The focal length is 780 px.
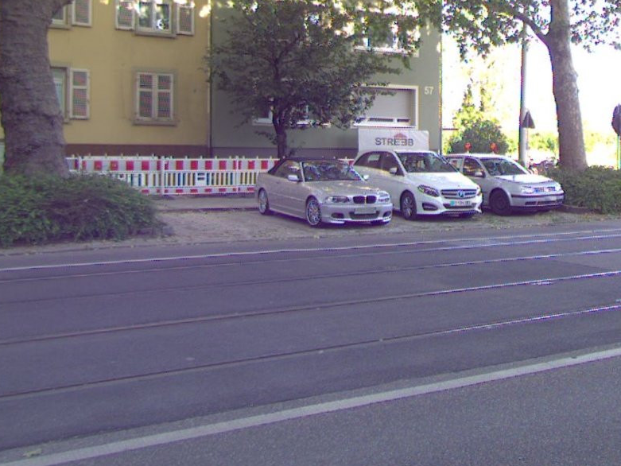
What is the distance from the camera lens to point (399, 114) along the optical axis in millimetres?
32049

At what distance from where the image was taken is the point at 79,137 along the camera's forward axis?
26.6 meters

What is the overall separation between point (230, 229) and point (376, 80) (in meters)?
17.7

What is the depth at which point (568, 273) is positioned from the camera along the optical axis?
8.66 meters

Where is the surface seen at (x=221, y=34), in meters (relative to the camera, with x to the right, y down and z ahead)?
(-3.12, -6.78, 27.83)

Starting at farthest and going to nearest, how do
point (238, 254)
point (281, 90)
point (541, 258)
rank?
point (281, 90), point (238, 254), point (541, 258)

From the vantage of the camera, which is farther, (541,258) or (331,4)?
(331,4)

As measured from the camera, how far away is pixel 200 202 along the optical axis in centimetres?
1920

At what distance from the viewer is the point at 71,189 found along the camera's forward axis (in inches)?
551

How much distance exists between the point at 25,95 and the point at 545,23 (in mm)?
14396

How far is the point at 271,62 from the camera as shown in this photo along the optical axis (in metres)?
25.3

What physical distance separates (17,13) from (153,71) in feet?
42.9

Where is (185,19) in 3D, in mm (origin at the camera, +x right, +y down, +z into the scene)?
(-4356, -7252, 27716)

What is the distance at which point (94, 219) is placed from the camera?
45.5ft

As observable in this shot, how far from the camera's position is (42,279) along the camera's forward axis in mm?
8796

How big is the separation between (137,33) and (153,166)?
7593 millimetres

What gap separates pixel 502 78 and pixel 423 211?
46764mm

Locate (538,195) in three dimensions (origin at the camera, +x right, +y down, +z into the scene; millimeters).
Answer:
(5589, -873, 18691)

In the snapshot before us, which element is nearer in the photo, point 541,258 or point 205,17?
point 541,258

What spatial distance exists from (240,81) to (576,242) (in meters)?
16.8

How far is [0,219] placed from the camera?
13240 mm

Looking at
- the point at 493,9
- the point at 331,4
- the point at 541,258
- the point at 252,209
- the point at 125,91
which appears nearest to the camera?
the point at 541,258

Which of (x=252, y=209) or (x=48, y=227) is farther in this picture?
(x=252, y=209)
